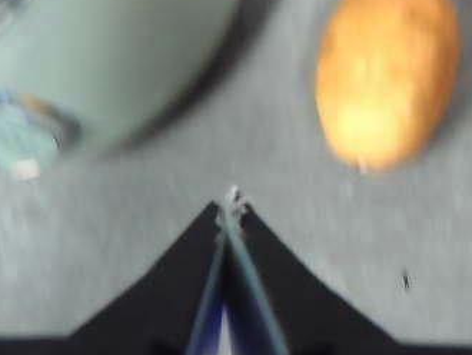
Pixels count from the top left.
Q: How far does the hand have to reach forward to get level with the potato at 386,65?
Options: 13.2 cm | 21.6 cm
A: 13.2 cm
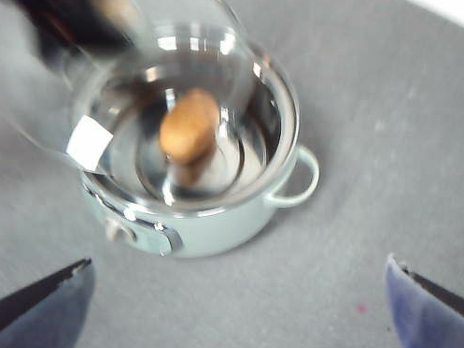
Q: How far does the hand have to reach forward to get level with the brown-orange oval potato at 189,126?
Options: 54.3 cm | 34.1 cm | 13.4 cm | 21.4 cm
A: 34.1 cm
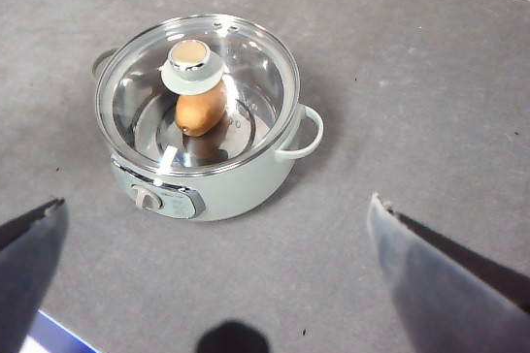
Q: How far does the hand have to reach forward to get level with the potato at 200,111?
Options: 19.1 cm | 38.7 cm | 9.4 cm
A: 38.7 cm
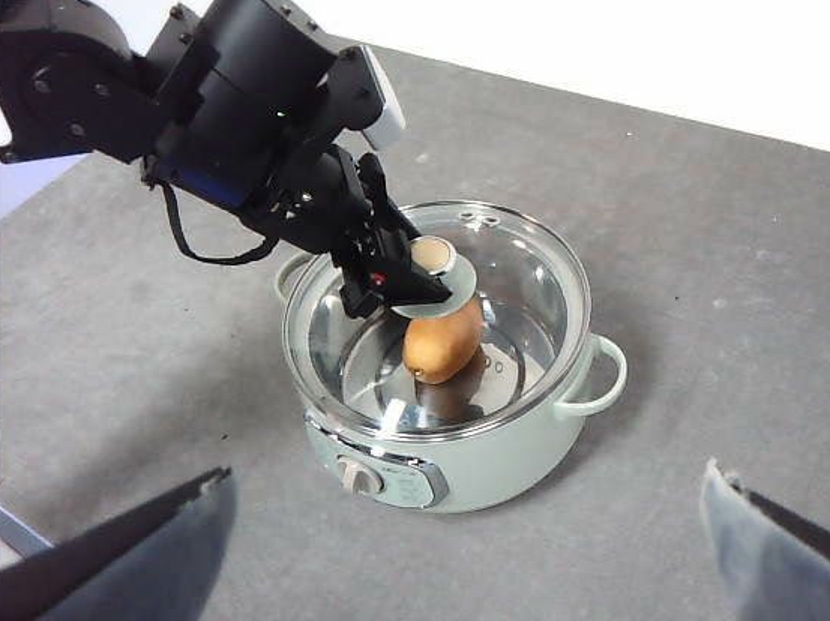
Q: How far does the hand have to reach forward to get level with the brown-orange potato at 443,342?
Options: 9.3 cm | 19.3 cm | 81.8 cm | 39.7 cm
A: 39.7 cm
